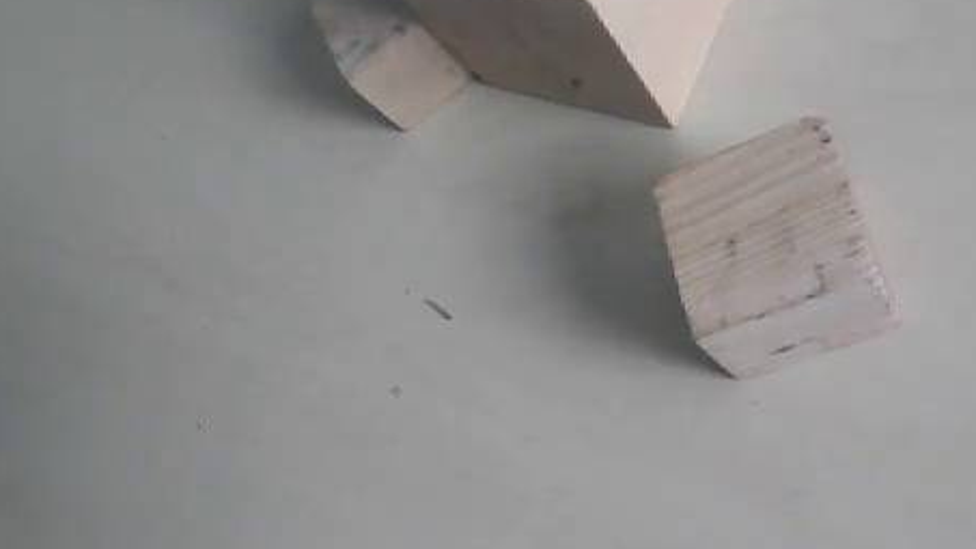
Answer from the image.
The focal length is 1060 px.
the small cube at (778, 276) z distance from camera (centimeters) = 27.9
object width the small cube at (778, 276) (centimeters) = 5.0
